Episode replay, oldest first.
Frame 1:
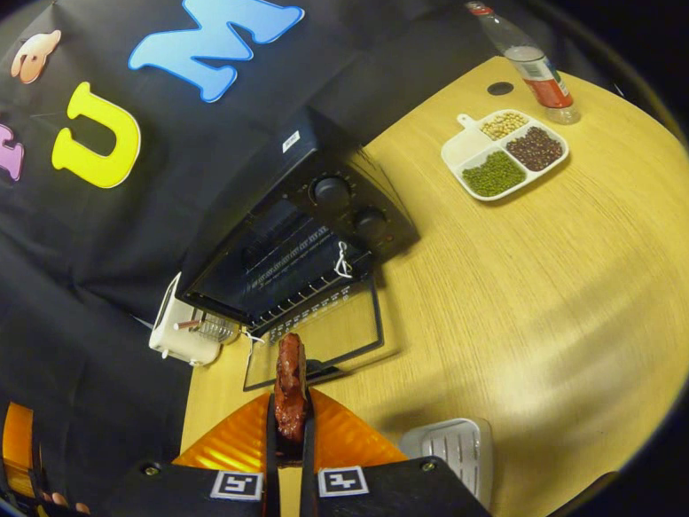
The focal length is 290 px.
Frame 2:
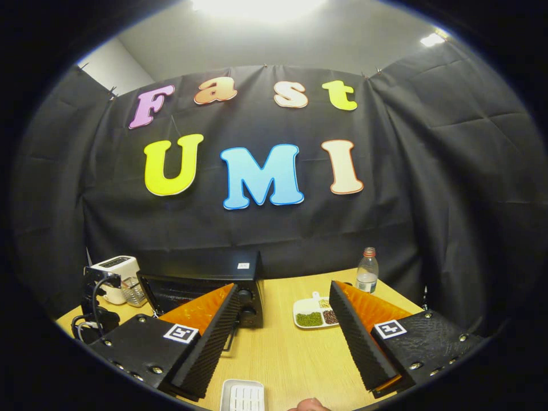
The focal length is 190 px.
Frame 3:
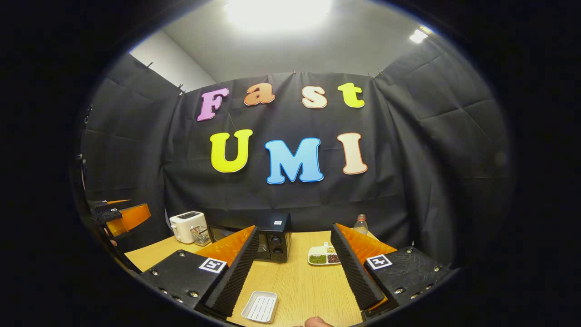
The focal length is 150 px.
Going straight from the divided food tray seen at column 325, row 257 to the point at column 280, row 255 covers 175 millimeters.
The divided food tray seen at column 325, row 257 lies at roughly 460 millimeters from the camera.
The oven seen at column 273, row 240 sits 450 millimeters from the camera.
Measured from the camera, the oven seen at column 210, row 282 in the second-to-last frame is 362 millimeters away.
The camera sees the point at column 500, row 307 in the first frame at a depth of 233 millimeters.
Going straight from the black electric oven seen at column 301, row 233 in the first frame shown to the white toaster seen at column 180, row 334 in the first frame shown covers 374 millimeters.
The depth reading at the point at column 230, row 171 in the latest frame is 865 millimeters.
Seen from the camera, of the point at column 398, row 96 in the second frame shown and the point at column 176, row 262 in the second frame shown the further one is the point at column 398, row 96 in the second frame shown.
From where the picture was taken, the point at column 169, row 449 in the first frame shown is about 810 millimeters away.
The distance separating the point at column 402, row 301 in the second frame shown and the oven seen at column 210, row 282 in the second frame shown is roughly 525 millimeters.
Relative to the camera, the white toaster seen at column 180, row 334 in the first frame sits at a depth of 528 millimeters.
